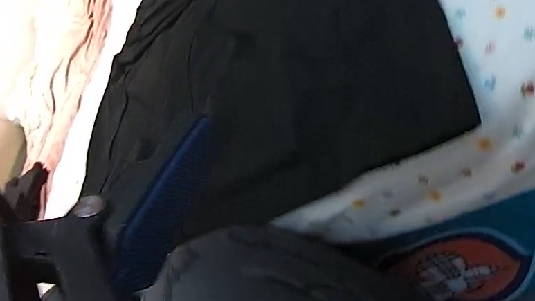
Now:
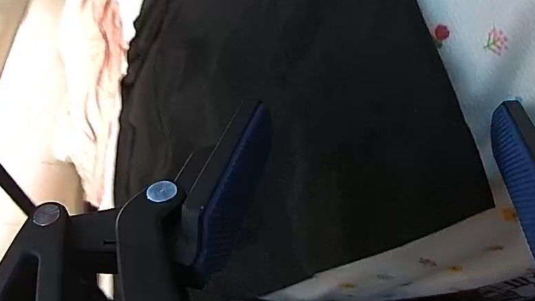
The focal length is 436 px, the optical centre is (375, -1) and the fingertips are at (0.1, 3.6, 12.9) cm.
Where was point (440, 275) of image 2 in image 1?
[423, 202]
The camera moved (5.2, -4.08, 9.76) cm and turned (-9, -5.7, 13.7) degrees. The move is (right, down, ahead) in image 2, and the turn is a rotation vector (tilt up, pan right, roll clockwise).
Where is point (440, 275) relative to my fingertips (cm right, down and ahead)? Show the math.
Same point in image 1: (423, 202)
Lens distortion: too large to triangulate
Depth: about 13.5 cm
Right of the camera: about 2.4 cm
Down from the camera: about 10.1 cm
Offset = (right, down, depth) - fingertips = (2.4, 10.1, 13.5) - (0.1, 3.6, 12.9) = (2.3, 6.5, 0.6) cm
Between the fingers? no
